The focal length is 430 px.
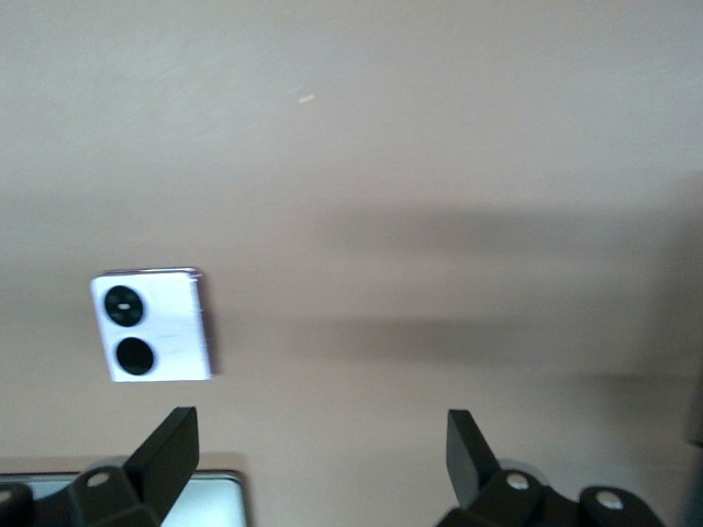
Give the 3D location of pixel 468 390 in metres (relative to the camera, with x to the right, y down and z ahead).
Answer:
(0.090, 0.099, 0.334)

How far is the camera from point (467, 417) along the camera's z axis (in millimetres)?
137

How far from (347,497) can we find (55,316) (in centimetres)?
27.9

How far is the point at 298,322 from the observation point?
1.057 feet

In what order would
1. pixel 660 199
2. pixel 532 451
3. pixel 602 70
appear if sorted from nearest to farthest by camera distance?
pixel 602 70
pixel 660 199
pixel 532 451

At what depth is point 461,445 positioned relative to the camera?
0.126m

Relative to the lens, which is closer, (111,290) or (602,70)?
(602,70)

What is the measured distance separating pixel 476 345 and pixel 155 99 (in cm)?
28.7

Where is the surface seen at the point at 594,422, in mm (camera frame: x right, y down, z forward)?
(194, 127, 340)

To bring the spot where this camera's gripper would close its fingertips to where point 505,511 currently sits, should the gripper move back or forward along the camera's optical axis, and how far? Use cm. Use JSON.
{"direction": "back", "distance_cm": 6.9}

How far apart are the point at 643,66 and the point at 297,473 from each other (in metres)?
0.394

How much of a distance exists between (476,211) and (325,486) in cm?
26.0

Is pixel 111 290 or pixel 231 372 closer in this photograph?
pixel 111 290

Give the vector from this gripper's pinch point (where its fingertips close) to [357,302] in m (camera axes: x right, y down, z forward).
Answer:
(0.013, -0.032, 0.153)

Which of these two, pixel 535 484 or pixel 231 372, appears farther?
pixel 231 372

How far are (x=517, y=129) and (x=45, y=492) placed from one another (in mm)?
476

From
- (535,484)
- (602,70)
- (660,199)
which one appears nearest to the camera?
(535,484)

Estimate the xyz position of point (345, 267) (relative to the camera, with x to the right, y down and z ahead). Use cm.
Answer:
(-0.6, 0.1, 31.0)

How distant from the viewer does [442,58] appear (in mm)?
272

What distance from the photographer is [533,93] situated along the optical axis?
27.6cm

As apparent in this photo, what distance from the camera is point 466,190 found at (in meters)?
0.294

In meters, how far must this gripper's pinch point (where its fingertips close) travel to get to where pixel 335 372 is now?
0.170

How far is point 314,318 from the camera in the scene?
321mm

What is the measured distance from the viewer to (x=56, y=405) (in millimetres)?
346

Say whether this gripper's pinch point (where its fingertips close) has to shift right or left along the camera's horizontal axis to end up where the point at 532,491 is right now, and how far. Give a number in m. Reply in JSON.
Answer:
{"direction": "right", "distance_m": 0.053}

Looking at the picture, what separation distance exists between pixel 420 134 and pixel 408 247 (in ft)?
0.256

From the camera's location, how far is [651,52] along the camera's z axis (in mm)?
269
